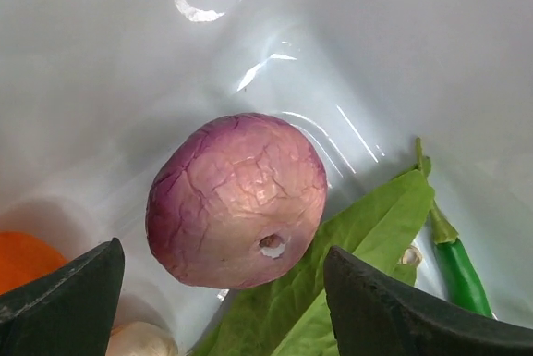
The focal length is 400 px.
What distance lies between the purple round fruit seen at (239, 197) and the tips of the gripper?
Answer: 0.029 m
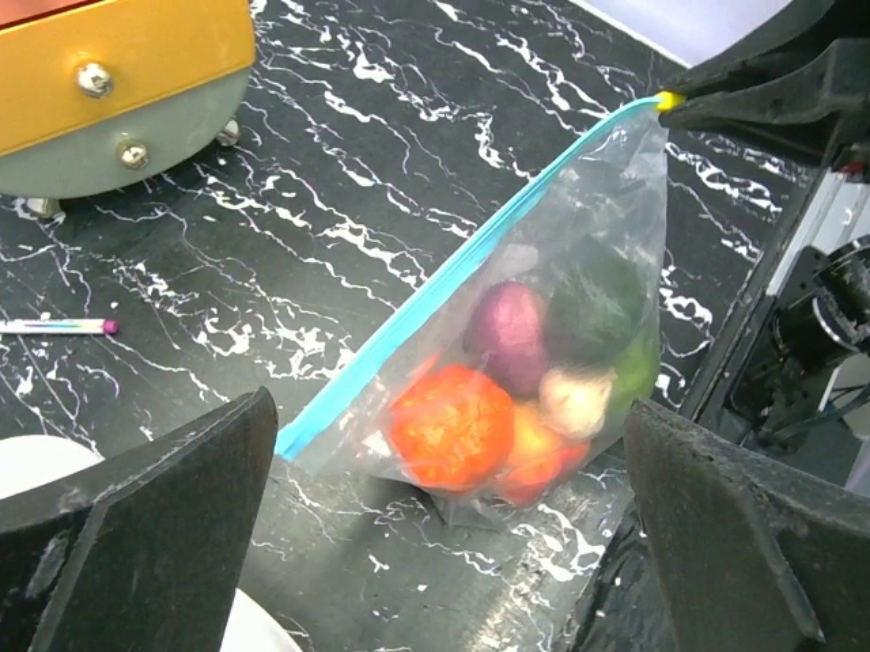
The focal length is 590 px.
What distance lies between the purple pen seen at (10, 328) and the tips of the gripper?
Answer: 0.426 m
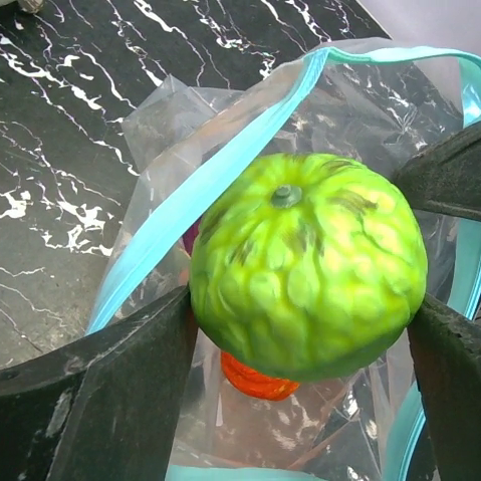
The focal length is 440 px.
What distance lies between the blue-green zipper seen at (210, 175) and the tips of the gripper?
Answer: 0.054 m
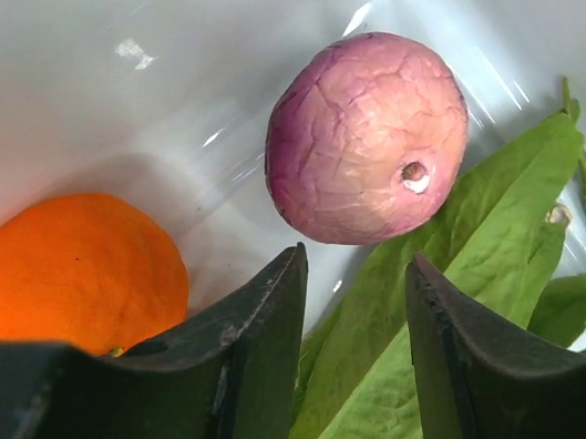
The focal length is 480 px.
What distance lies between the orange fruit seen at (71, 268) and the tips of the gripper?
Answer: 0.086 m
